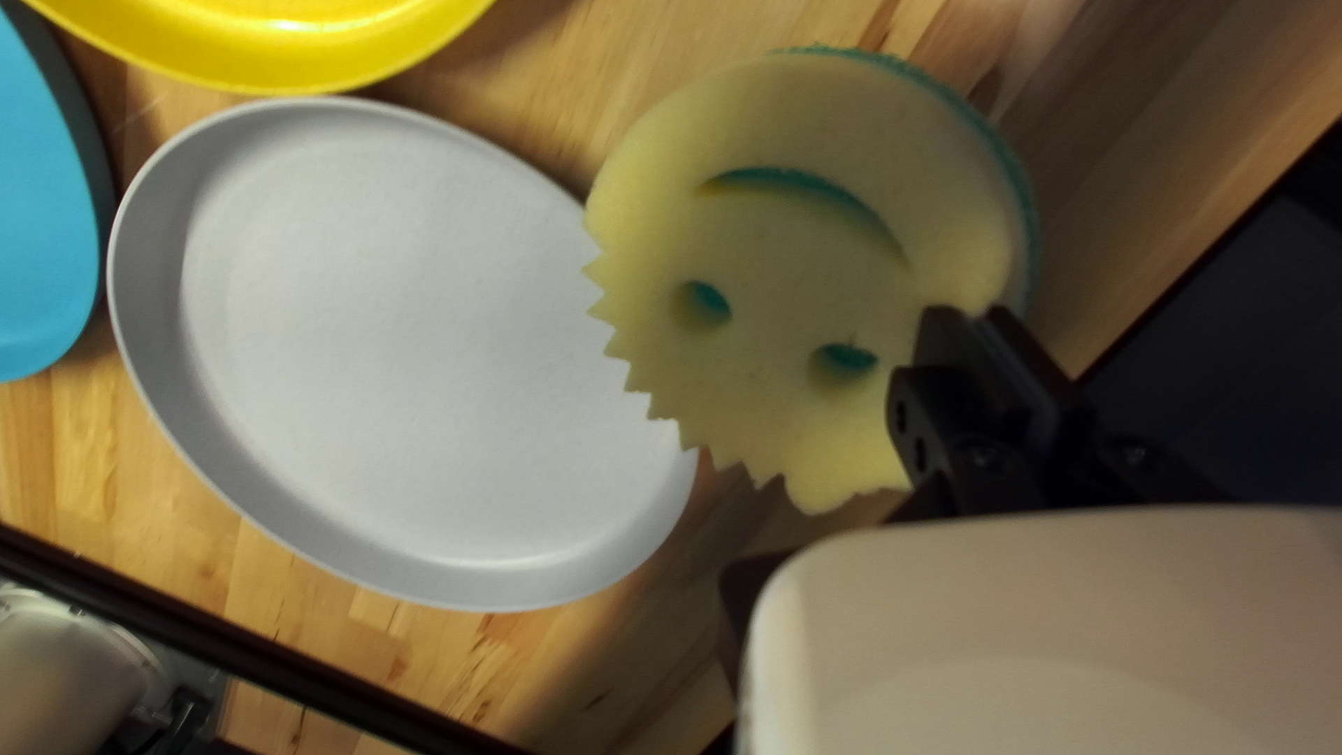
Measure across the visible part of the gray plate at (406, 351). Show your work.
Real span ≈ 24.8 cm
Edge pixels: (266, 101), (505, 611)
Span in pixels = sqrt((505 - 266)^2 + (611 - 101)^2) = 563 px
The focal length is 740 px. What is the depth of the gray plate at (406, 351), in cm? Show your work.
Distance from the camera = focal length * real span / span in pixels = 740 * 24.8 / 563 = 32.6 cm
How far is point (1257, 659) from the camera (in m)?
0.064
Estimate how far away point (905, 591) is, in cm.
7.2
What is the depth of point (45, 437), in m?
0.396
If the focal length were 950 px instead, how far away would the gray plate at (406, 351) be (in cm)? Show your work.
Distance from the camera = focal length * real span / span in pixels = 950 * 24.8 / 563 = 41.8 cm
